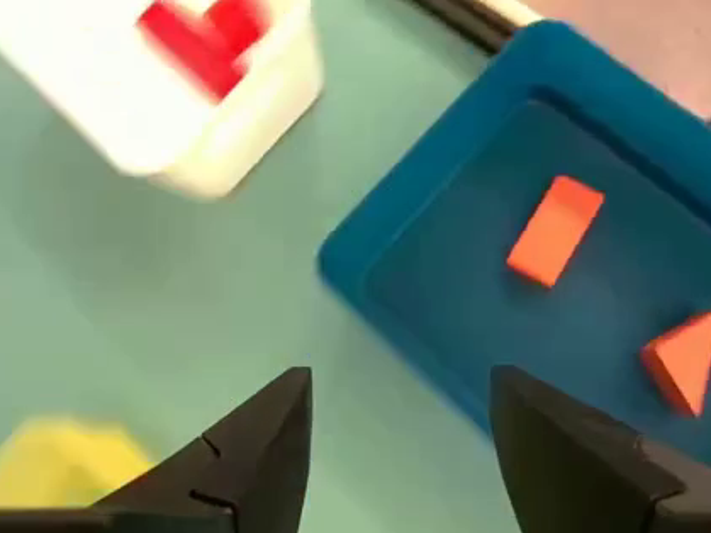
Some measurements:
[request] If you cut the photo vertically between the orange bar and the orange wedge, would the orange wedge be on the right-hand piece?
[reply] Yes
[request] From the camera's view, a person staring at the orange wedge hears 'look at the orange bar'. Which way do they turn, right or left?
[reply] Left
